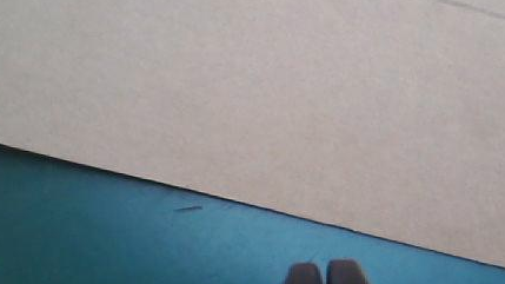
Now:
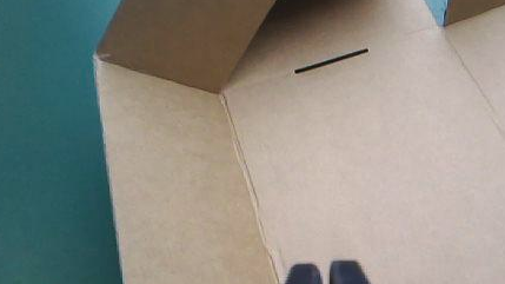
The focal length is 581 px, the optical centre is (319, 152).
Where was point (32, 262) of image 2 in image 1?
out of view
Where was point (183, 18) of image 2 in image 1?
out of view
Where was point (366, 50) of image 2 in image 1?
out of view
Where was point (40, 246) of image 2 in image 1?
out of view
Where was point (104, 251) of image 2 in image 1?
out of view
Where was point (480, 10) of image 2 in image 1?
out of view
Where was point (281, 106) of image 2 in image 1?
out of view
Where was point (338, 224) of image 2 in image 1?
out of view
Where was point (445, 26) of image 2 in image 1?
out of view
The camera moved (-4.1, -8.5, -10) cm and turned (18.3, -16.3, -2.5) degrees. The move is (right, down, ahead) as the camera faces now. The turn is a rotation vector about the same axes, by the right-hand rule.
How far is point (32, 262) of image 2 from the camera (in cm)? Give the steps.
In image 1: out of view, so can't triangulate
Depth by eye: about 37.8 cm
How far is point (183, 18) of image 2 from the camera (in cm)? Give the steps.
In image 1: out of view, so can't triangulate
Depth by eye: about 38.1 cm
